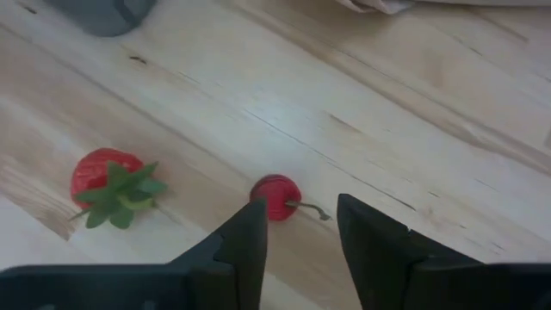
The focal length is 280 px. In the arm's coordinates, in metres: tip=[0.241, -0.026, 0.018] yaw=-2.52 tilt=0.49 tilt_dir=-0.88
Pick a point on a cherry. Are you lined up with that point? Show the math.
Cherry: pixel (273, 197)
Where the gripper would land: (300, 202)
Error right in the picture ≈ -0.013 m
Error up in the picture ≈ 0.002 m
Picture right, in the arm's axes = (cos(yaw), sin(yaw)) = (cos(-2.52), sin(-2.52)) = (-0.813, -0.582)
Picture up, in the arm's axes = (-sin(yaw), cos(yaw)) = (0.582, -0.813)
Move = error right · picture right + error up · picture up = -0.013 · (-0.813, -0.582) + 0.002 · (0.582, -0.813) = (0.012, 0.006) m
Goal = tip + move = (0.241, -0.026) + (0.012, 0.006) = (0.253, -0.020) m
Distance to move = √(0.012² + 0.006²) = 0.013 m
Lined up (within 0.02 m)? 0.013 < 0.02, so yes
